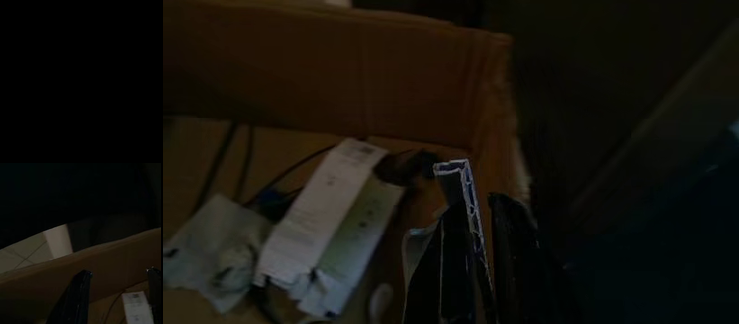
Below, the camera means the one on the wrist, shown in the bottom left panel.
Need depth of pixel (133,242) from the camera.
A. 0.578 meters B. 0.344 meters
B
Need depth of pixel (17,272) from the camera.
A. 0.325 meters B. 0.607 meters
A
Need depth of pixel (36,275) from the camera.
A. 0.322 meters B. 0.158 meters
A
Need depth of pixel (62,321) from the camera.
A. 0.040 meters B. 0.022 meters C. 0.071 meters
C
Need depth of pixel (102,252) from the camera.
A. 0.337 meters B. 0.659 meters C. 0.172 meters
A
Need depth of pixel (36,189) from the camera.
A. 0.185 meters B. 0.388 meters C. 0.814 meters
B
